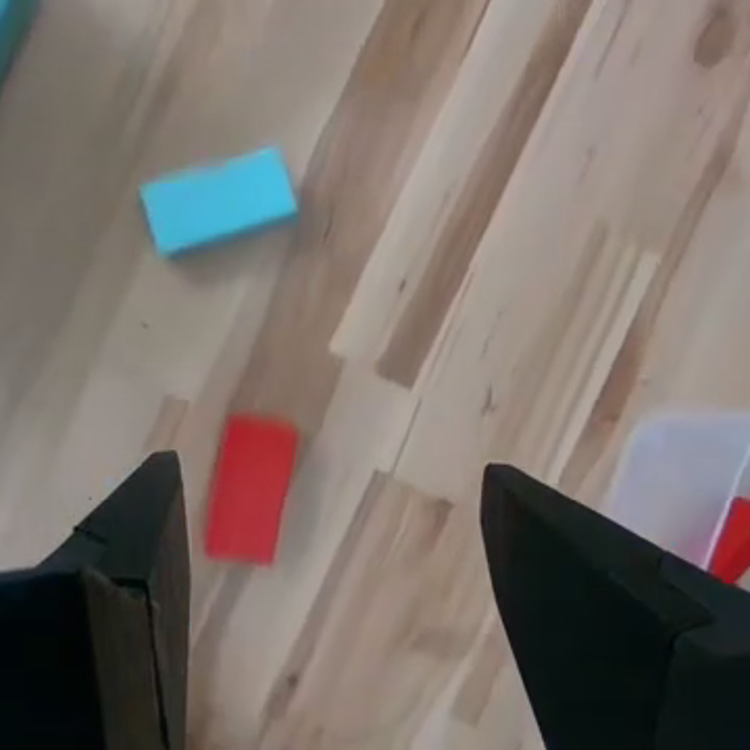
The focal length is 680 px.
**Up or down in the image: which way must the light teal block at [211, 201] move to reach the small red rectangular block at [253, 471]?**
Down.

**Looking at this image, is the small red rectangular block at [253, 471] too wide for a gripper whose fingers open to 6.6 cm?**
No.

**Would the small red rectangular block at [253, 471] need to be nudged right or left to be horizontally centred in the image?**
Right.

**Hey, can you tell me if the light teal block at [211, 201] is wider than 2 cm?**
Yes.

